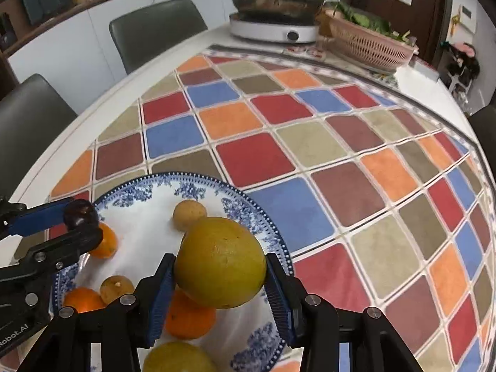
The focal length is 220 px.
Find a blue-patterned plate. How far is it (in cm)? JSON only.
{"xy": [244, 345], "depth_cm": 12.7}
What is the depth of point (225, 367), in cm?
11.9
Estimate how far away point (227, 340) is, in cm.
13.4
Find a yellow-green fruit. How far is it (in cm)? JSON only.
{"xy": [219, 268], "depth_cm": 8.6}
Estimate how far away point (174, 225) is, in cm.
18.7
